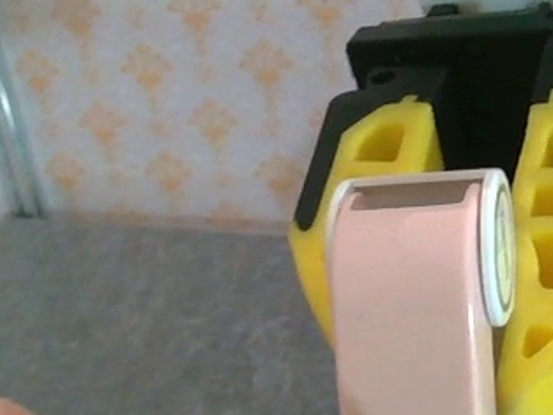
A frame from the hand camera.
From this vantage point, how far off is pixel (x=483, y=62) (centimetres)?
Roughly 16.0 centimetres.

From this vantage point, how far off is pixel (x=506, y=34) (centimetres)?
Roughly 15.4 centimetres.

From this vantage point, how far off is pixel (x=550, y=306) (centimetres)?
Roughly 11.6 centimetres.

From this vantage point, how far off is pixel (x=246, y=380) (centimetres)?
Roughly 51.0 centimetres.

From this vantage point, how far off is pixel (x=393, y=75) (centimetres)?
Roughly 16.9 centimetres.

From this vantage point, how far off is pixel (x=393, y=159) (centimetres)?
Roughly 15.3 centimetres.

